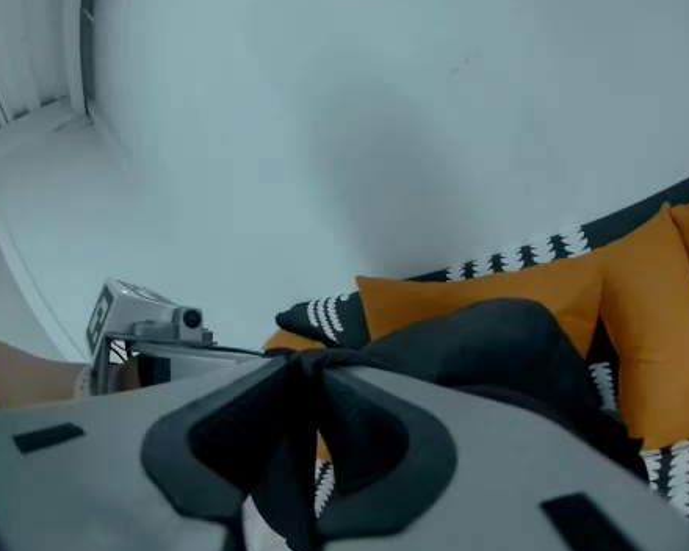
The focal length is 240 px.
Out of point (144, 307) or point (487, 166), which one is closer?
point (144, 307)

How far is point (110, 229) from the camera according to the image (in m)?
1.01

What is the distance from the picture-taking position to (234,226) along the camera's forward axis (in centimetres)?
88.7

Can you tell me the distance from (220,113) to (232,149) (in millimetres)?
123

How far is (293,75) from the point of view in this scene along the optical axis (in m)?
0.41

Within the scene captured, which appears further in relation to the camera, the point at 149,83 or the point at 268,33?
the point at 149,83

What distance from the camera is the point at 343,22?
0.30 m

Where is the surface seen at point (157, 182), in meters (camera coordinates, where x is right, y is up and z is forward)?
(-0.990, 0.470, 0.958)

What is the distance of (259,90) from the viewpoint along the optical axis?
0.47m

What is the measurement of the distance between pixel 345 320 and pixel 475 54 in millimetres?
752

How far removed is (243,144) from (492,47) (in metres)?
0.66

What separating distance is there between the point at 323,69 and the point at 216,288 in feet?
4.41

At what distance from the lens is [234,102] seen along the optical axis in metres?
0.52

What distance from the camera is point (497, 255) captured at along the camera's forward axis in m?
0.50

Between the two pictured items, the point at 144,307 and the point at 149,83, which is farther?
the point at 149,83

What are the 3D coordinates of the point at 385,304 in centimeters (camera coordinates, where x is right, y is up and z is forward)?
(10.5, -7.4, 60.7)

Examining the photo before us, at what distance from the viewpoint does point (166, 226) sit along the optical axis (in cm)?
121.1
